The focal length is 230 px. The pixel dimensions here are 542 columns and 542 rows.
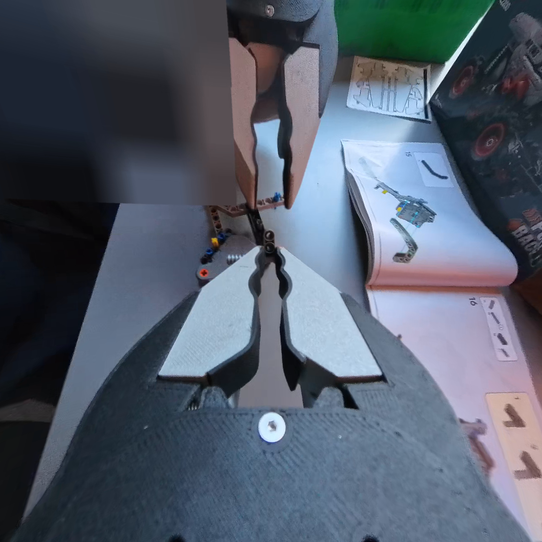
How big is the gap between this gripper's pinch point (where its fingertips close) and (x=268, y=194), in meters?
0.11

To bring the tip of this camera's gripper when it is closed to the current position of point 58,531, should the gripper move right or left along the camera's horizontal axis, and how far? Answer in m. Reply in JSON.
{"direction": "left", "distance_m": 0.034}

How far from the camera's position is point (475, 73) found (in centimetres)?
24.1

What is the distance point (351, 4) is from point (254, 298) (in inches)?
16.04

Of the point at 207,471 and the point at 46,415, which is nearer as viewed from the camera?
the point at 207,471

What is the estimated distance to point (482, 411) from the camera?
0.582ft

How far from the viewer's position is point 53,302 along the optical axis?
0.22 metres

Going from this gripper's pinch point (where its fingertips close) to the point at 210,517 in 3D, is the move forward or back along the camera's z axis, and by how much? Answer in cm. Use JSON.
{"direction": "back", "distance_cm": 11.4}

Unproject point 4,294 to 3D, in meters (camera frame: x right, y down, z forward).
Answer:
(-0.206, 0.018, 0.176)

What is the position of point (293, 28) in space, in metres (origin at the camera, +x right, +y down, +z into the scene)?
(0.015, -0.155, 0.145)

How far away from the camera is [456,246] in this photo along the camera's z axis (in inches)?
7.91

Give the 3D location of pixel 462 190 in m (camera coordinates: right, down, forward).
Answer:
(0.216, -0.091, 0.256)

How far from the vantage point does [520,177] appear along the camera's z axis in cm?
20.6

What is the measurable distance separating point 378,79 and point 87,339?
465mm

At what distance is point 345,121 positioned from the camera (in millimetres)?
290

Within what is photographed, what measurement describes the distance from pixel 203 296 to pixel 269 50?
179 millimetres

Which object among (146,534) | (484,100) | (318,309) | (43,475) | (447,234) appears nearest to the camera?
(146,534)

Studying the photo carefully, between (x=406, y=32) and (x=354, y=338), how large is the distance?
445 millimetres

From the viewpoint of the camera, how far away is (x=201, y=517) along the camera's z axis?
3.8 cm

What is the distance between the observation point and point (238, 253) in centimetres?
18.2

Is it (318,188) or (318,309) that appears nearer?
(318,309)

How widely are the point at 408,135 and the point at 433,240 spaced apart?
0.17 meters

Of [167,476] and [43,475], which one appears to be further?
[43,475]

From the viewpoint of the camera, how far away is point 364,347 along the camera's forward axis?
0.07 meters

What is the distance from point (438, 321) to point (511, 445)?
0.317ft

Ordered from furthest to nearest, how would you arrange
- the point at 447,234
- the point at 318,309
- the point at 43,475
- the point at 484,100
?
the point at 484,100
the point at 447,234
the point at 43,475
the point at 318,309

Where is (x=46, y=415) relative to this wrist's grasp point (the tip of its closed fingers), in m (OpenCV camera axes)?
(-0.244, 0.171, 0.095)
